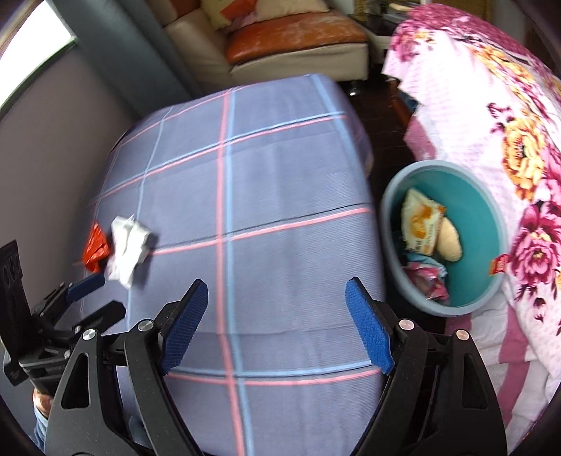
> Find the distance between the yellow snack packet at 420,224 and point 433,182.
about 0.078 m
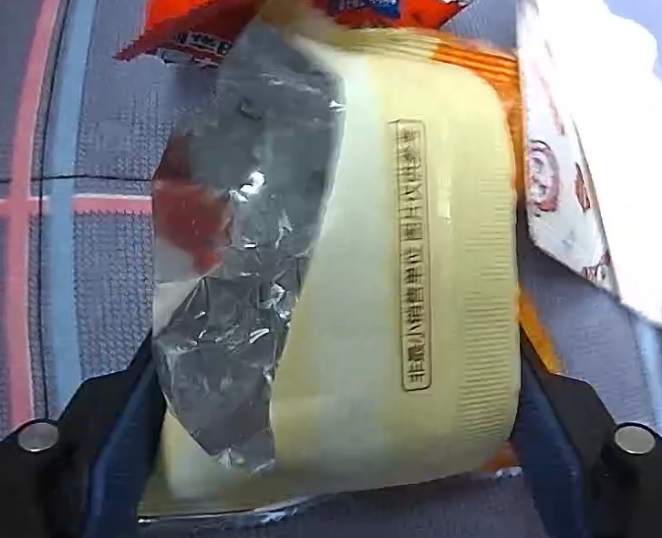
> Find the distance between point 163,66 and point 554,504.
about 0.145 m
